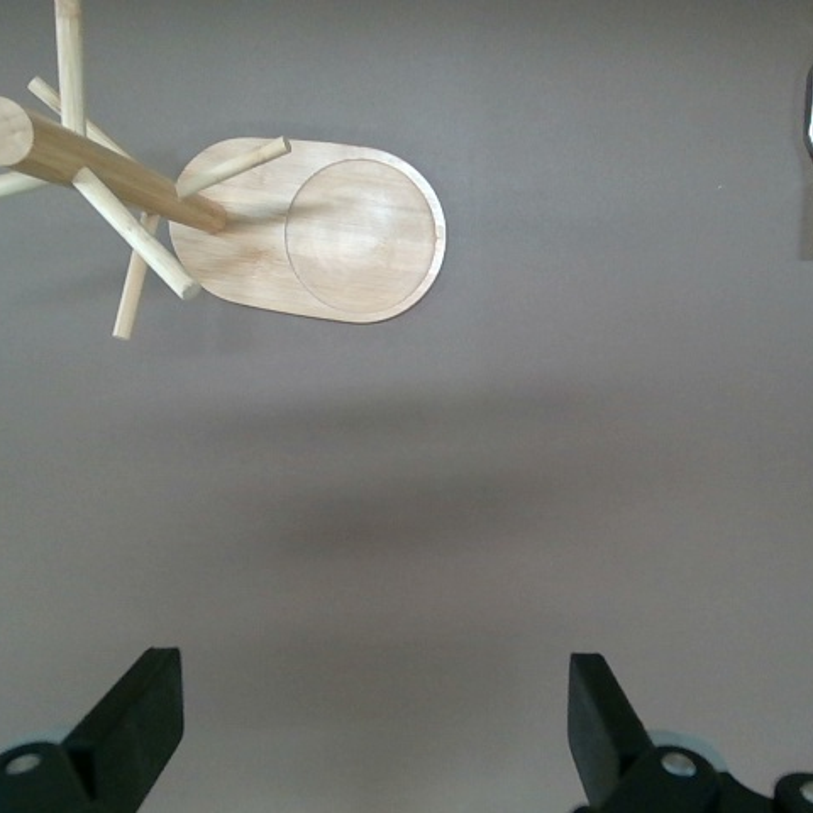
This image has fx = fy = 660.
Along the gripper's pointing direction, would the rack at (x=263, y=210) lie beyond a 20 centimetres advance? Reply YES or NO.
YES
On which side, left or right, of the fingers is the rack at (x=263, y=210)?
left
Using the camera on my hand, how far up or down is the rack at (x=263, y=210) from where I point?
up: 18.8 centimetres
